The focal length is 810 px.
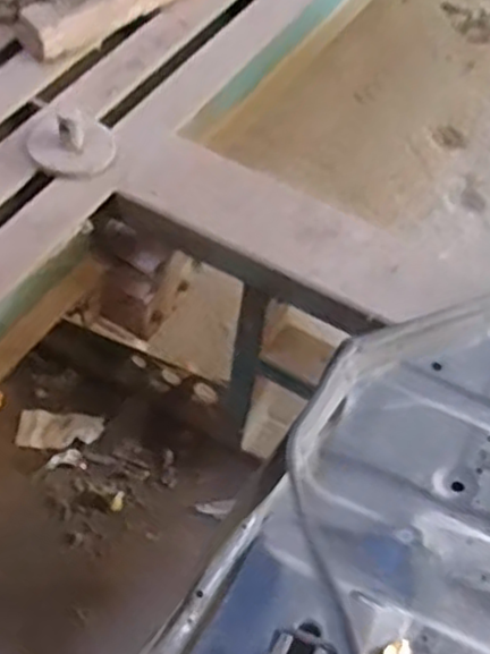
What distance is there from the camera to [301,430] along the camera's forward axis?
0.809m

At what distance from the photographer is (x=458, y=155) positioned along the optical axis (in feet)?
8.022

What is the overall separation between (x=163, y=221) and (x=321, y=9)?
0.762 meters

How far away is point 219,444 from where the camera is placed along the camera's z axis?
1.615 m

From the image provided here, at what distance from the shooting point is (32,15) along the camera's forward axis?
151.7 centimetres

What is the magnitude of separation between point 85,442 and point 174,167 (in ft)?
1.957

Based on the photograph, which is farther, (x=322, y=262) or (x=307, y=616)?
(x=322, y=262)

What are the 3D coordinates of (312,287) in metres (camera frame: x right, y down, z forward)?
(0.095, -0.048, 1.205)

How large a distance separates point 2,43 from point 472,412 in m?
1.071

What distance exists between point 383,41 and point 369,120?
355mm

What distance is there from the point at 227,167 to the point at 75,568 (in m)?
0.754

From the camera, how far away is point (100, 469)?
1.592 meters

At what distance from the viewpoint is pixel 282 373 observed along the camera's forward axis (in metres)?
1.392

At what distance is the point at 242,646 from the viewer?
25.30 inches

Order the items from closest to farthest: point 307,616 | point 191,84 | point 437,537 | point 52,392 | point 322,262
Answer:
point 307,616, point 437,537, point 322,262, point 191,84, point 52,392

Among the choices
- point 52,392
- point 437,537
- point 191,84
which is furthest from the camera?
point 52,392

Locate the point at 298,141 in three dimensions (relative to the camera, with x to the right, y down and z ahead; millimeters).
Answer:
(139, -467, 2310)

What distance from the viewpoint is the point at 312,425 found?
82.0 cm

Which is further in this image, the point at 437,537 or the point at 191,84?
the point at 191,84

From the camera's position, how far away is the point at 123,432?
1.649m

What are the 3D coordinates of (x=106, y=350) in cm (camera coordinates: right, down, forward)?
(-30.2, 5.9, 176.9)

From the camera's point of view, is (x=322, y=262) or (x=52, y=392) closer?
(x=322, y=262)

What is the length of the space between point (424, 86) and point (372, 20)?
0.283 m
